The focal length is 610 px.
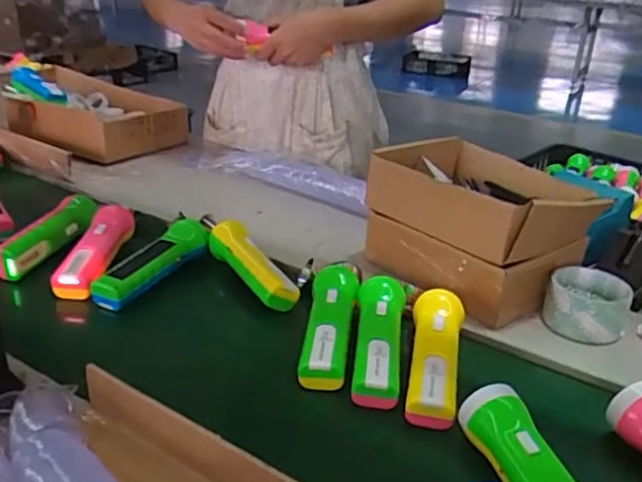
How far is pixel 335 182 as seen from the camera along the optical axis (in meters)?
0.97

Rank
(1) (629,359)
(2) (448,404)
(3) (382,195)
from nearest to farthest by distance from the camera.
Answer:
(2) (448,404)
(1) (629,359)
(3) (382,195)

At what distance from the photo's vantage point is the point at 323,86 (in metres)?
1.13

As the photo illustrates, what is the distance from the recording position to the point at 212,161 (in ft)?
3.65

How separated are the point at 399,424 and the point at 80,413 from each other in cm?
27.2

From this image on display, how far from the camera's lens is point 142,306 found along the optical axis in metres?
0.71

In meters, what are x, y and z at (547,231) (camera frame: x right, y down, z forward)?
(0.242, -0.010, 0.654)

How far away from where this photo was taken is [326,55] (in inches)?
43.47

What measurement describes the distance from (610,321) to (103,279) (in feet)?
1.80

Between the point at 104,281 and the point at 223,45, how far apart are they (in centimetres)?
55.1

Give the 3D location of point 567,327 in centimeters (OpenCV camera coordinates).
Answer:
(26.5, 9.3, 65.7)

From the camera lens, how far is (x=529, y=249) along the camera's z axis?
64.4 centimetres

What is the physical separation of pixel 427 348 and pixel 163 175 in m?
0.65

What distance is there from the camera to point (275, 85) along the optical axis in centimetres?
113.6

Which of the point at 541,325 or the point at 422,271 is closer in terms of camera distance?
the point at 541,325

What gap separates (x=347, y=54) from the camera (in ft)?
3.79

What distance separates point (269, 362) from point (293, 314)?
0.06 m

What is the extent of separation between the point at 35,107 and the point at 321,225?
60.3 cm

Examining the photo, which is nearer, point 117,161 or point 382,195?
point 382,195

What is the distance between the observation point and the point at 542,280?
69.7 cm

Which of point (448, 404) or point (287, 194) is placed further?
point (287, 194)

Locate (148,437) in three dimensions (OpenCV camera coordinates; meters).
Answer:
(-0.134, 0.153, 0.476)

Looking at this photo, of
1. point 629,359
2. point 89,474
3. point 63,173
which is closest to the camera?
point 89,474
